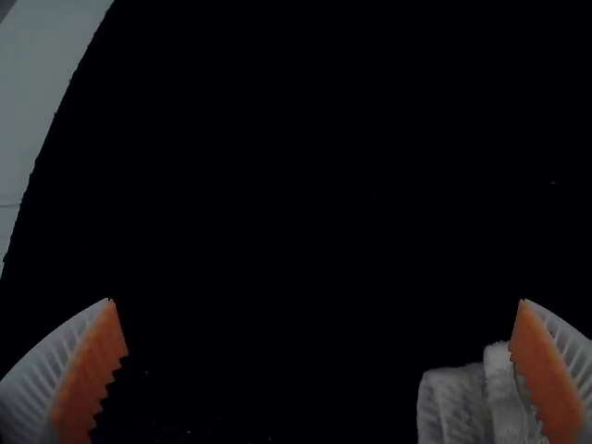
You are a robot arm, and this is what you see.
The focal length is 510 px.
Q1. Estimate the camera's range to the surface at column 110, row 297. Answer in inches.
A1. Looks like 9.5 inches.

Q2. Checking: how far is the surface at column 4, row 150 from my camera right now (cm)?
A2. Maybe 32.4 centimeters.

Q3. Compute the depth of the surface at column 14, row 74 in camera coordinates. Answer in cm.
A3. 37.4 centimeters or so.

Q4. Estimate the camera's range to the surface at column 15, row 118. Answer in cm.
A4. The depth is 34.1 centimeters.

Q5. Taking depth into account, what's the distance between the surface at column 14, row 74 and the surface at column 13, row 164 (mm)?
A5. It's about 128 millimeters.

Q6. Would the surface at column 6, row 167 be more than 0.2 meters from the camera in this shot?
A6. Yes

